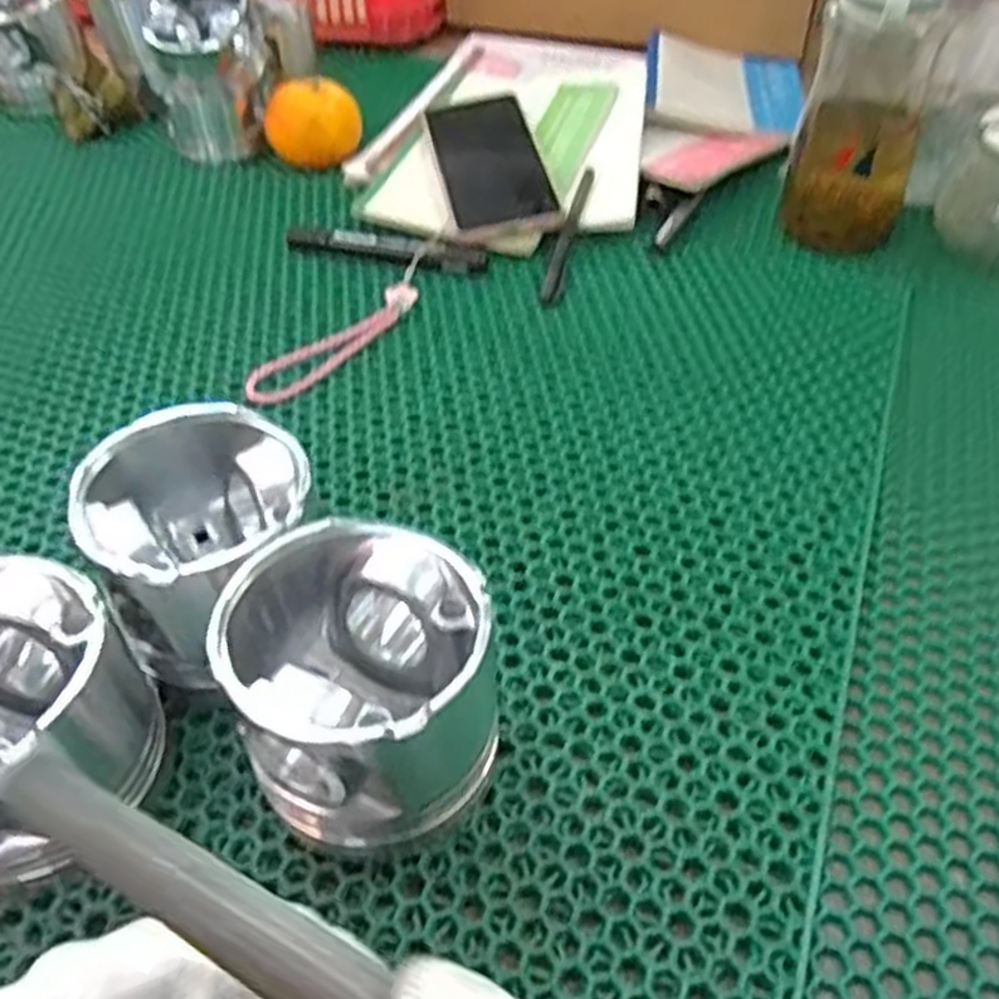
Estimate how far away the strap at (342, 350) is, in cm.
57.1
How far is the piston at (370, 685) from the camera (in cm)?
34.6
